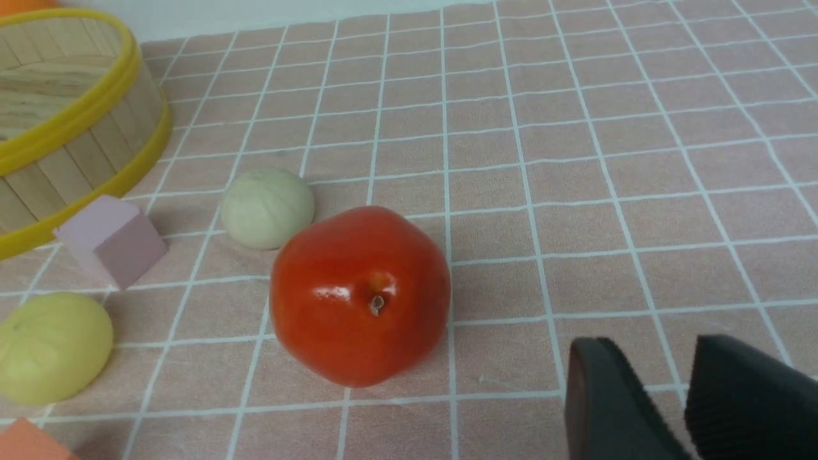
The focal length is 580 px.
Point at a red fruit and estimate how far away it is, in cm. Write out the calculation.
Position in the image: (362, 294)
Edges: (276, 332), (445, 262)
Size in the image = sqrt((445 - 276)^2 + (332 - 262)^2) = 183 px
True size: about 7.8 cm
Depth = focal length * true size / size in the image = 580 * 7.8 / 183 = 24.7 cm
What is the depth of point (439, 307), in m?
0.247
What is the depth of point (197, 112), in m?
0.461
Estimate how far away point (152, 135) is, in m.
0.415
